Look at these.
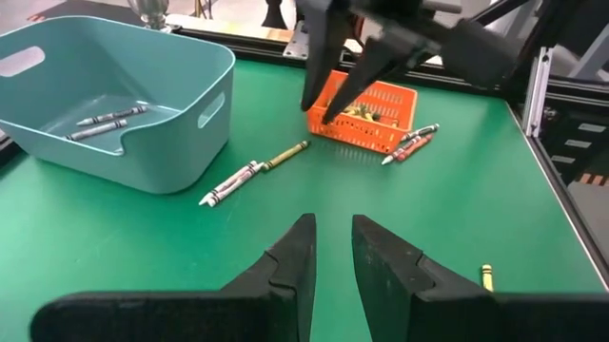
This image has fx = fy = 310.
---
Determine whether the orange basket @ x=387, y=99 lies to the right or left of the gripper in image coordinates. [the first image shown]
right
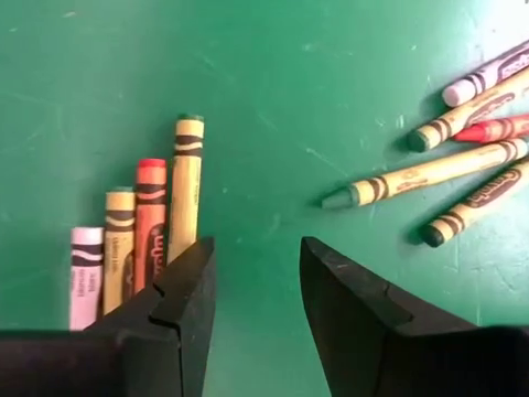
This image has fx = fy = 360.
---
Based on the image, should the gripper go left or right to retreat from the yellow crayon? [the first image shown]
right
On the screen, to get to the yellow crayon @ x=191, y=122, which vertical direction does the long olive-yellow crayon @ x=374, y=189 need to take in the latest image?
up
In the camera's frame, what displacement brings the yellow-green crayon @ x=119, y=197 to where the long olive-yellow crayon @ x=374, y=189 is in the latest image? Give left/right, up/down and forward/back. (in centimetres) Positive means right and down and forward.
[8, 0, 2]
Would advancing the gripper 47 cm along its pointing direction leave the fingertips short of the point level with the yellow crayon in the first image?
No.
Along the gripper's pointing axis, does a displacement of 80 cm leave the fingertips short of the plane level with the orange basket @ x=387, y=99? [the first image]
No.
